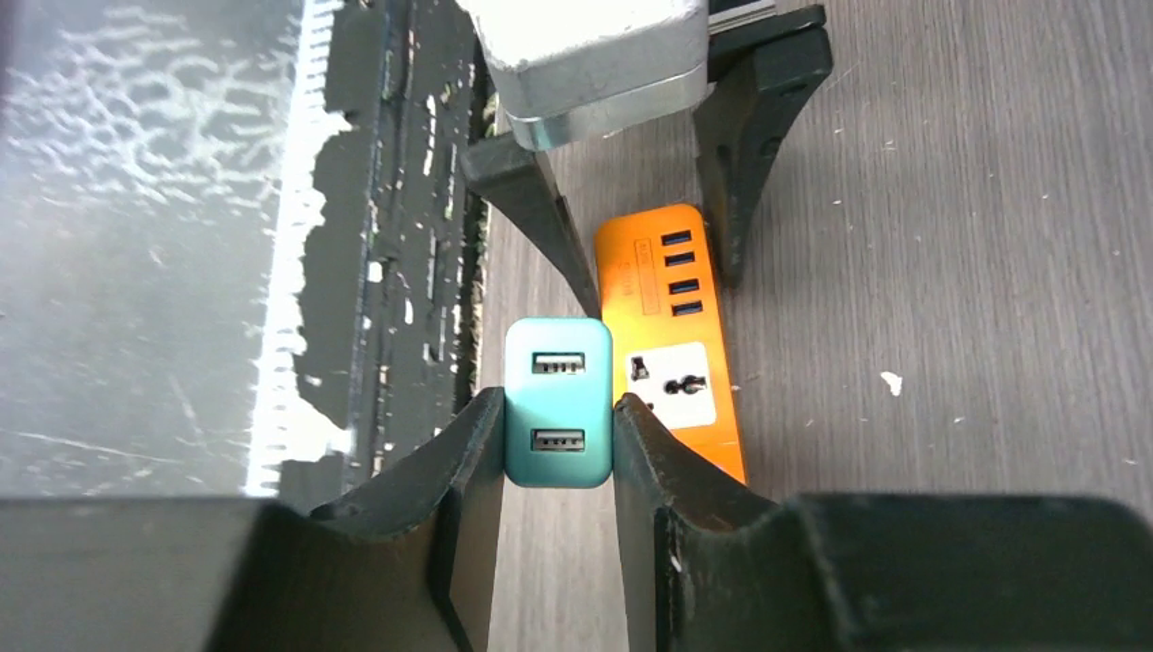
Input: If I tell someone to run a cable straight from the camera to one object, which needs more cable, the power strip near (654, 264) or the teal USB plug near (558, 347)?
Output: The power strip.
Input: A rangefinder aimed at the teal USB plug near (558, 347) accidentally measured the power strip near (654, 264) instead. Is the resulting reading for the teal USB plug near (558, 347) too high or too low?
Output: Too high.
